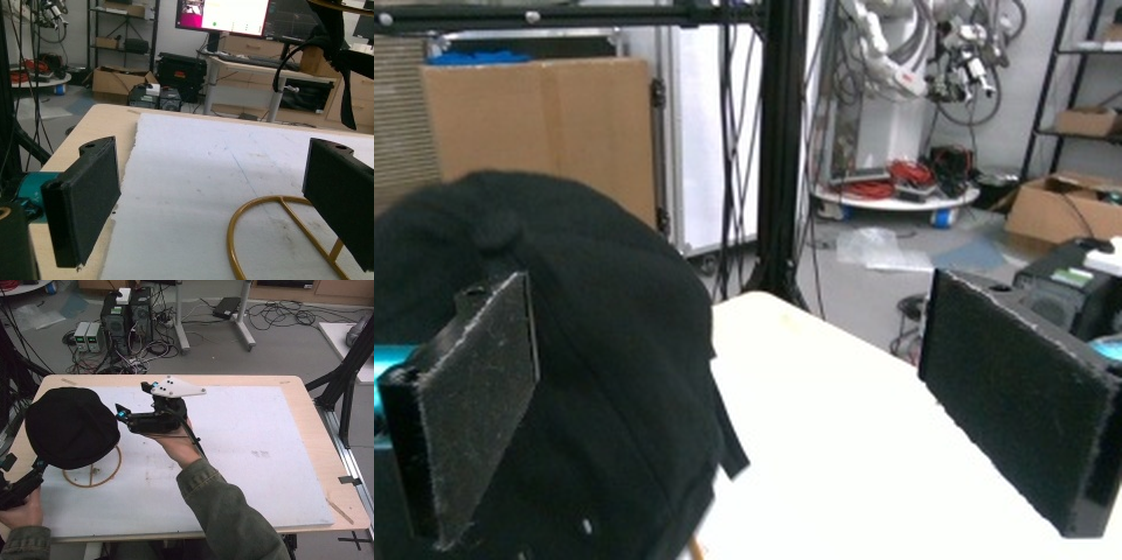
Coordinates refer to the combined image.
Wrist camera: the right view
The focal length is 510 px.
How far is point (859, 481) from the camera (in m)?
0.38
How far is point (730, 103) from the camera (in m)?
1.19
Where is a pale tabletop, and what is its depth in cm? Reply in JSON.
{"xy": [844, 395], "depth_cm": 47.2}
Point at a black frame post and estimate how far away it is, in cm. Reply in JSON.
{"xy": [784, 141], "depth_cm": 134.7}
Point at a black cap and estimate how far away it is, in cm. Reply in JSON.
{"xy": [578, 351], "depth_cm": 16.9}
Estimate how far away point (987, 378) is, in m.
0.08
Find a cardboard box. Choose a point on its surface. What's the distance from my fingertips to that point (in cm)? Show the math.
Where the fingertips would meet: at (716, 308), depth ≈ 11.2 cm
Cardboard box: at (543, 129), depth ≈ 172.0 cm
Ahead = object depth - fingertip depth = 172.0 - 11.2 = 160.8 cm
Right of the fingertips ≈ -45.7 cm
Down from the fingertips ≈ -51.4 cm
Total distance = √(ahead² + right² + down²) = √(160.8² + (-45.7)² + (-51.4)²) = 174.9 cm
